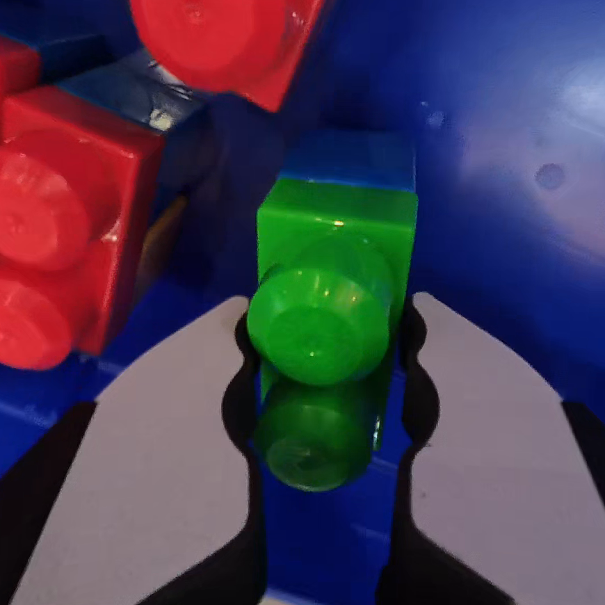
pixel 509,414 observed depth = 9 centimetres
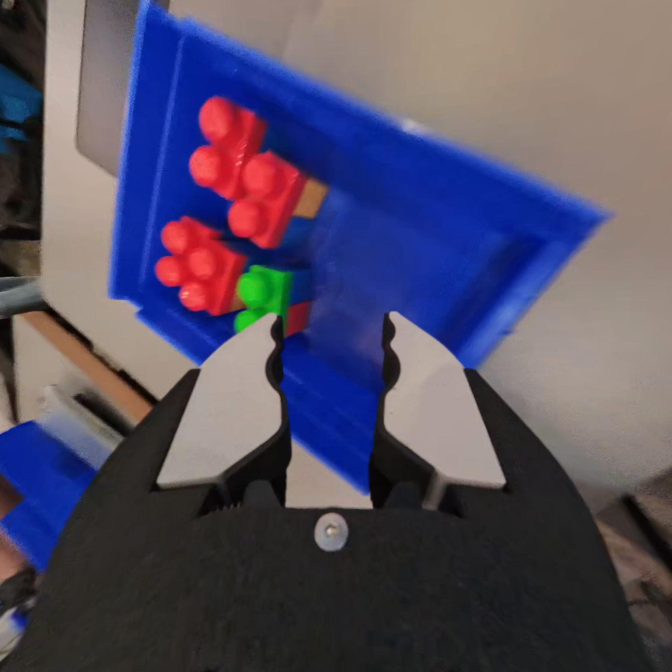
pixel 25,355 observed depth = 51 centimetres
